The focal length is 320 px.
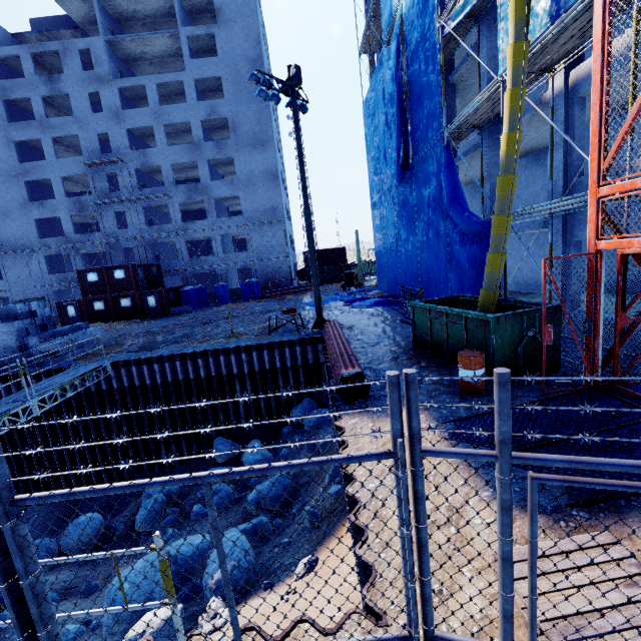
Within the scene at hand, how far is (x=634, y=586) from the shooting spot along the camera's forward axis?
2.64 m

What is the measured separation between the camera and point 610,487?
1.33 meters

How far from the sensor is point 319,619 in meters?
3.94

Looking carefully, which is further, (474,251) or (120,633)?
(474,251)

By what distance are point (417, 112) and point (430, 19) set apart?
339 cm

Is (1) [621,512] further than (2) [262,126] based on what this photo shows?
No

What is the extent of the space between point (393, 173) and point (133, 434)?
20.1m

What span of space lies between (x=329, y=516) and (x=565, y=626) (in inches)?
184

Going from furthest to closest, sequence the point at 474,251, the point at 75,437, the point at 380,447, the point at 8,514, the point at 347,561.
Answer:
the point at 75,437 > the point at 474,251 > the point at 380,447 > the point at 347,561 > the point at 8,514

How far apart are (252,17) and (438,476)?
146ft

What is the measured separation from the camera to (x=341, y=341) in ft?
35.1

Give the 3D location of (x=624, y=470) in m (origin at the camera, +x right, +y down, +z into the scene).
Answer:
(1.23, 0.61, 1.30)

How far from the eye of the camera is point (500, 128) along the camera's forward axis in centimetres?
1288

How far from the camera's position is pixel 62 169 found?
114ft

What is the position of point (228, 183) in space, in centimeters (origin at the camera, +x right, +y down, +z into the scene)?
(-1020, -1521, 3566)

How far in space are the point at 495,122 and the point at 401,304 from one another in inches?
394

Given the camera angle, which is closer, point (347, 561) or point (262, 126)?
point (347, 561)

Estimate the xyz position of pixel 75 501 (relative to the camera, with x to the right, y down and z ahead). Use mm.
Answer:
(-11622, 8580, 15211)

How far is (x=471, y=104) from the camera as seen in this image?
11.2 m

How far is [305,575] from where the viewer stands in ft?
16.7

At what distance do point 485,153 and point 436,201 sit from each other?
2592mm

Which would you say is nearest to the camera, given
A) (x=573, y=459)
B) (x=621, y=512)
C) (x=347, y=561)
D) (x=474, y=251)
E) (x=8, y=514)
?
(x=573, y=459)

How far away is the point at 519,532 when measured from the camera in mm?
3582
